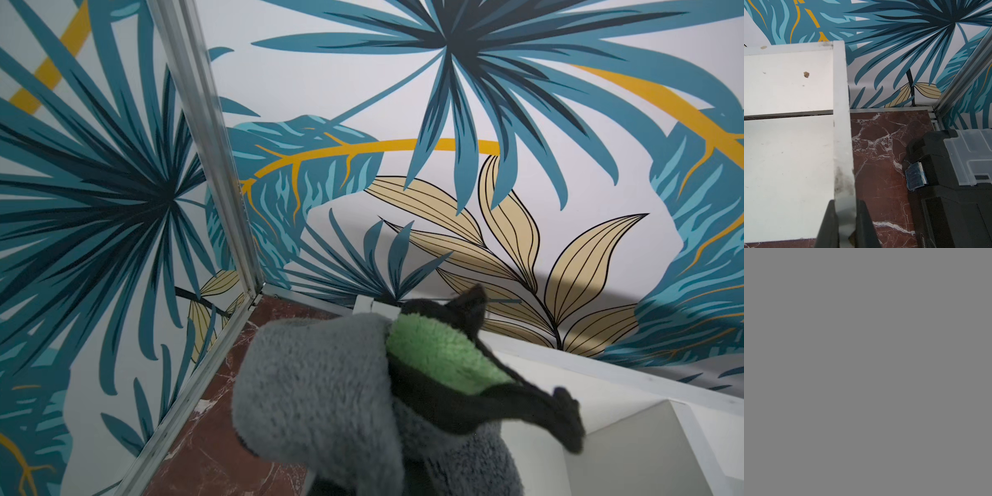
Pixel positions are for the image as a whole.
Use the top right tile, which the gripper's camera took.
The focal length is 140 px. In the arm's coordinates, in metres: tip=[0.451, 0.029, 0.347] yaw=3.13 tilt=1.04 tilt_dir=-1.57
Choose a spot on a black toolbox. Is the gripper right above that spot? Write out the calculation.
Black toolbox: pixel (980, 188)
Going straight down, the gripper lands at: (849, 208)
Error right in the image ≈ 0.214 m
Error up in the image ≈ 0.041 m
Image right, in the arm's axes = (cos(yaw), sin(yaw)) = (cos(3.13), sin(3.13)) = (-1.000, 0.012)
Image up, in the arm's axes = (-sin(yaw), cos(yaw)) = (-0.012, -1.000)
Move = error right × image right + error up × image up = 0.214 × (-1.000, 0.012) + 0.041 × (-0.012, -1.000) = (-0.214, -0.038) m
Goal = tip + move = (0.451, 0.029) + (-0.214, -0.038) = (0.237, -0.009) m
Length of the move = √((-0.214)² + (-0.038)²) = 0.217 m
Lined up (within 0.02 m)? 0.217 ≥ 0.02, so no
